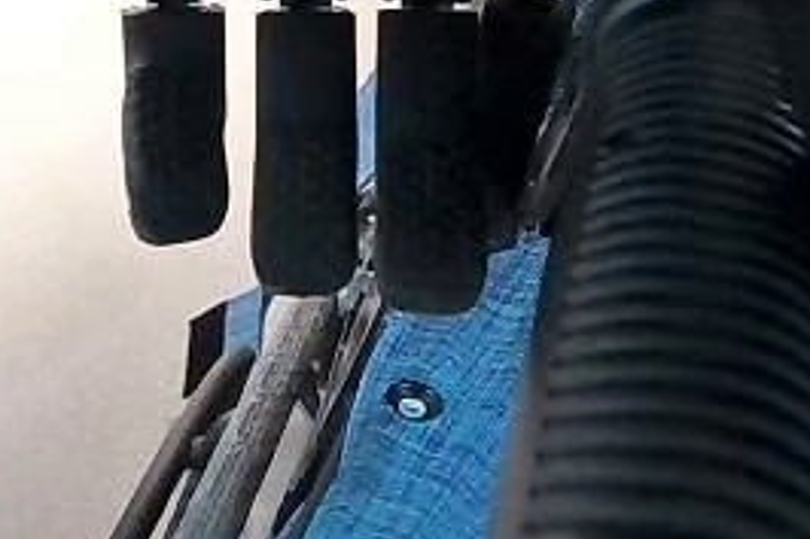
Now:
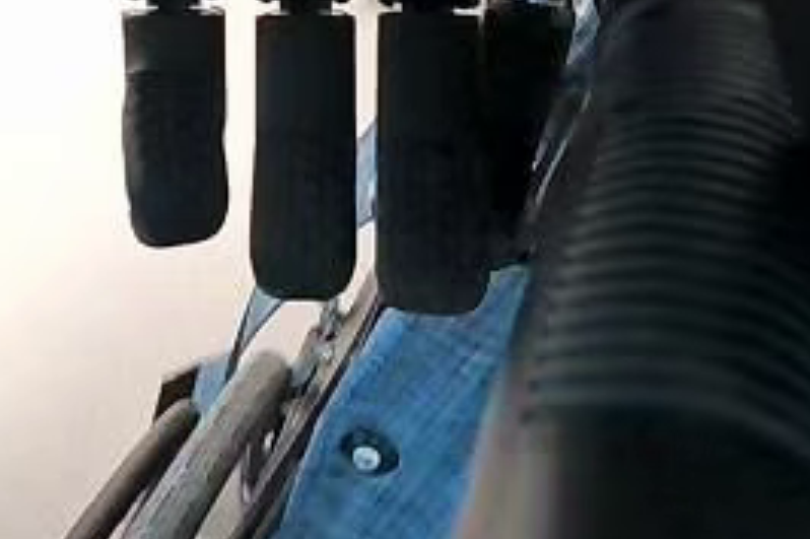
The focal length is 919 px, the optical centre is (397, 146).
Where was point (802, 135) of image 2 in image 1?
on the gripper
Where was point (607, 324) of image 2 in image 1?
on the gripper
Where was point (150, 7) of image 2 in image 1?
on the gripper
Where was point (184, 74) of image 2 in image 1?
on the gripper
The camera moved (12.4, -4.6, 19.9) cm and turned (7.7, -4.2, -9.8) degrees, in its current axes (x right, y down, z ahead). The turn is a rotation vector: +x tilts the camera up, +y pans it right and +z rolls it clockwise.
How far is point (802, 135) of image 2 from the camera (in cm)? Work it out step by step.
Match in image 1: it moves with the camera, so can't triangulate
Depth: about 7.6 cm
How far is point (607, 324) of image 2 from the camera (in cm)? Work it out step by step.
Match in image 1: it moves with the camera, so can't triangulate
Depth: about 6.5 cm
